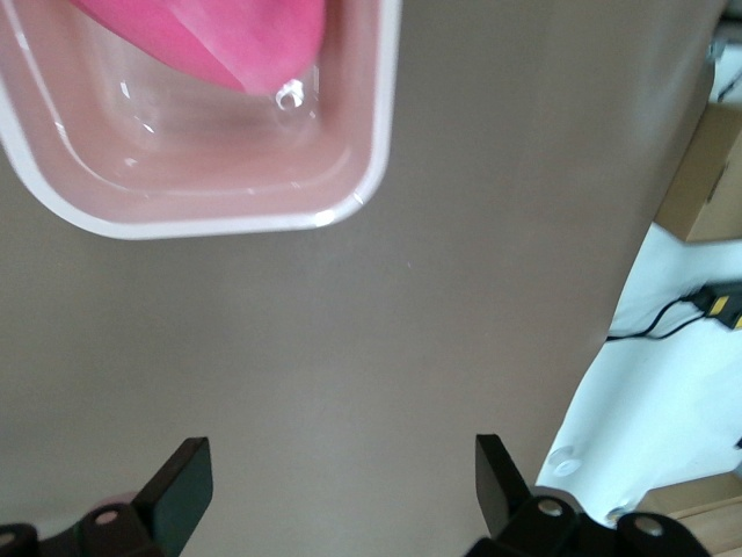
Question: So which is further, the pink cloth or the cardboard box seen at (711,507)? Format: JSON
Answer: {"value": "cardboard box"}

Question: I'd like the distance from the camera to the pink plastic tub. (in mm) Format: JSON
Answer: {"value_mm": 383}

